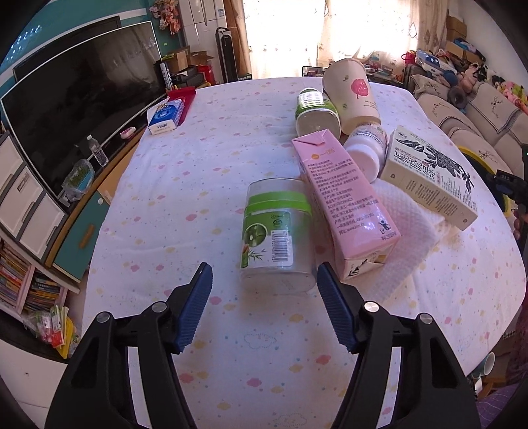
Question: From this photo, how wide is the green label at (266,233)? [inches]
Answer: 1.2 in.

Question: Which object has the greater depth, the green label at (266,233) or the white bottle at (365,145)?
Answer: The white bottle.

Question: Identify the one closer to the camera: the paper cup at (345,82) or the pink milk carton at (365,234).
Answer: The pink milk carton.

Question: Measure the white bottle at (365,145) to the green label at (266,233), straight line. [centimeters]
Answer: 13.3 cm.

